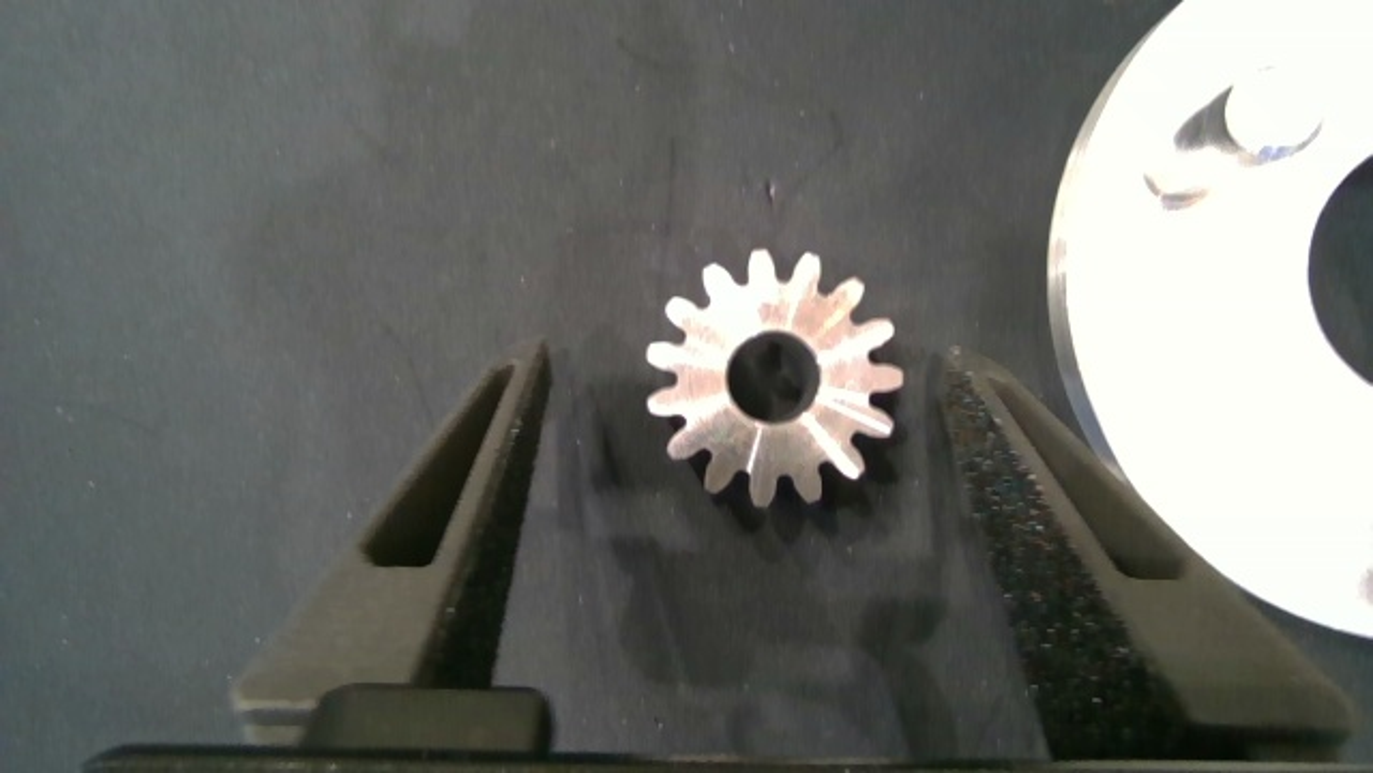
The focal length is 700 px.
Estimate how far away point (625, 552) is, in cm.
13.9
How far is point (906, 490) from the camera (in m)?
0.137
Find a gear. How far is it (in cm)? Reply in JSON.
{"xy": [779, 376], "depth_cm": 13.4}
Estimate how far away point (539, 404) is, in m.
0.114
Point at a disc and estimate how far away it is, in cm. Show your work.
Location: (1223, 404)
Edge pixels: (1052, 318), (1316, 318)
Size in the image = 1316 - 1052 = 264 px
Physical size ≈ 4.8 cm
Depth = focal length · physical size / size in the image = 700 · 4.8 / 264 = 12.7 cm
